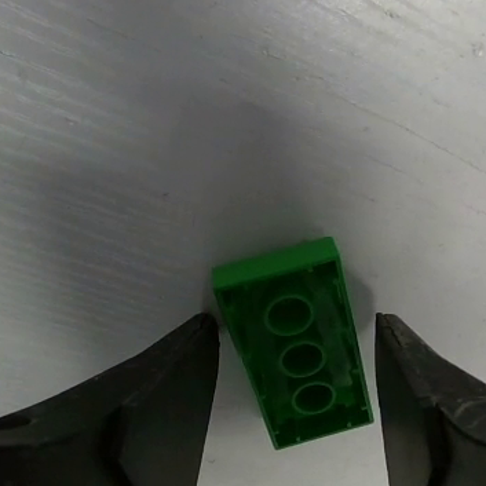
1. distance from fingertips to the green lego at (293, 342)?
0.5 centimeters.
